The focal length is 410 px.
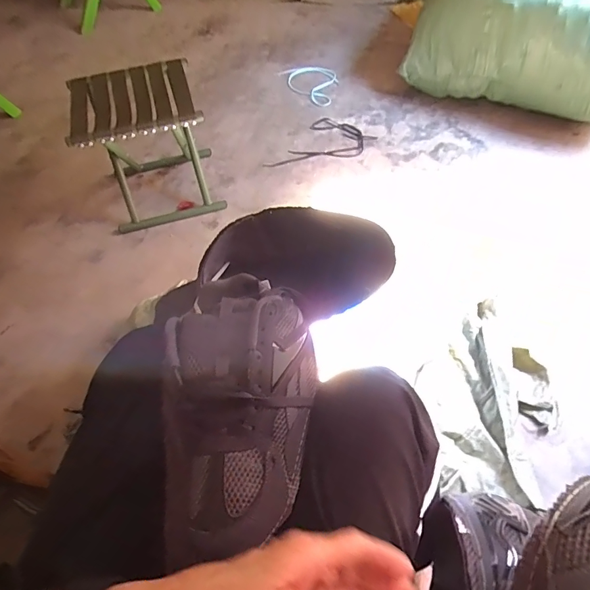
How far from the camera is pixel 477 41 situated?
1269 millimetres

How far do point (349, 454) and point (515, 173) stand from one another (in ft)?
3.92

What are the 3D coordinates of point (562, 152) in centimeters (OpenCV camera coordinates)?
(87.4, -46.5, 132.5)

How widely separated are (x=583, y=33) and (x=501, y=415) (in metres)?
1.07

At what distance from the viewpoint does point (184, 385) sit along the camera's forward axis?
33.8 cm

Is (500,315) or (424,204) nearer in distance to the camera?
(500,315)

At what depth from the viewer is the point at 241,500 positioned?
292mm

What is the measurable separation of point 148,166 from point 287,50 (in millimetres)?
897

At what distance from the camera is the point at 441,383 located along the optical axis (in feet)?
2.74

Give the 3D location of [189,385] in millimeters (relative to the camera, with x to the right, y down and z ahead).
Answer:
(-88, 76, 337)

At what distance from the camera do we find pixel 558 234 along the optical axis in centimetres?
113.7

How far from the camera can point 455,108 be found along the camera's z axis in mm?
1430

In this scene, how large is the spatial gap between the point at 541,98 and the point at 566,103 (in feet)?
0.23

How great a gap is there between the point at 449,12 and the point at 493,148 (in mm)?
455

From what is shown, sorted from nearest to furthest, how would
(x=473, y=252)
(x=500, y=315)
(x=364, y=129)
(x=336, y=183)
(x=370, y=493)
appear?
(x=370, y=493) → (x=500, y=315) → (x=473, y=252) → (x=336, y=183) → (x=364, y=129)

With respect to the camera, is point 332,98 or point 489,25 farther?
point 332,98

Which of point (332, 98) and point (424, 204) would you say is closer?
point (424, 204)

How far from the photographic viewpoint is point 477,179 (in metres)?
1.24

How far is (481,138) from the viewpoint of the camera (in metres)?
1.33

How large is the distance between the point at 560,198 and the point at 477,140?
31.5 centimetres

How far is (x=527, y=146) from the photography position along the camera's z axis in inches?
51.19

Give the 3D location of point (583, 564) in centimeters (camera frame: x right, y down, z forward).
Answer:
(14.8, 13.8, 20.9)

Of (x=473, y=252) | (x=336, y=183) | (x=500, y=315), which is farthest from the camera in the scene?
(x=336, y=183)
